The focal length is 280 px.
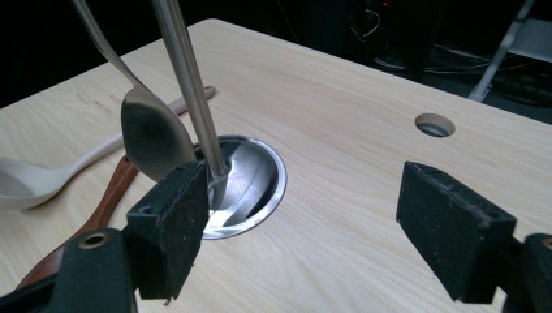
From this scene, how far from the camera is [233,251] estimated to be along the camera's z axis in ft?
0.877

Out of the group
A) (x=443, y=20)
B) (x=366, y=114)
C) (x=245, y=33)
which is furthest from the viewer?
(x=443, y=20)

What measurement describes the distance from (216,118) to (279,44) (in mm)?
238

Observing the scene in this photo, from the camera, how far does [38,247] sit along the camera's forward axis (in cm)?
28.0

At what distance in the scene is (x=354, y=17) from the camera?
146.2 cm

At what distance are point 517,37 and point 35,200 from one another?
174.6 centimetres

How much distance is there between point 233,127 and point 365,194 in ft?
0.640

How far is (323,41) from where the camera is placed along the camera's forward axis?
1.417m

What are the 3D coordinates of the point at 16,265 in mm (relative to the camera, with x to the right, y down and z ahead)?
(-247, 103, 268)

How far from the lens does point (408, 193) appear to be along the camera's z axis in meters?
0.093

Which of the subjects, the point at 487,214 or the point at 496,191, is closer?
the point at 487,214

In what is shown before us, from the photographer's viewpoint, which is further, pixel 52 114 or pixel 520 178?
pixel 52 114

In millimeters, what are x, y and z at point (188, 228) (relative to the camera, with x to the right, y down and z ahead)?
(-24, 19, 76)

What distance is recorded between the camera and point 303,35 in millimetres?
1473

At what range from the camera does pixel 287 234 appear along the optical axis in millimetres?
277

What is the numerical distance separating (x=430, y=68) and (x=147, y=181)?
1794 mm

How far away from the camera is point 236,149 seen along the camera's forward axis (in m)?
0.351

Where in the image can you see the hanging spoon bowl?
[152, 140]
